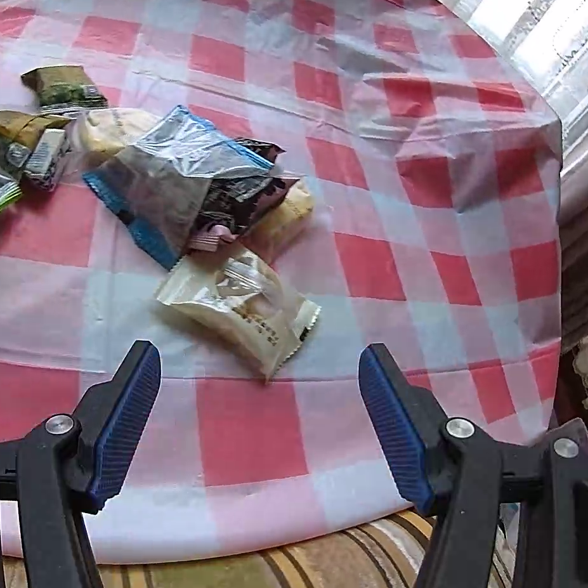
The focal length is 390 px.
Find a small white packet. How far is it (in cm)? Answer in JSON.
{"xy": [47, 155], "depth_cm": 19.2}
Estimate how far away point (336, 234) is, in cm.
29.1
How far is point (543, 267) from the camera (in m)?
0.329
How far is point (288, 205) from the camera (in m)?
0.256
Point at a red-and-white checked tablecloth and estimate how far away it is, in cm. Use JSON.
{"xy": [23, 399], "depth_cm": 14.3}
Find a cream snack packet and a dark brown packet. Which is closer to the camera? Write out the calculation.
Cream snack packet: at (241, 307), depth ≈ 19.9 cm
Dark brown packet: at (241, 189), depth ≈ 22.4 cm
Comparison: 19.9 < 22.4
Answer: cream snack packet
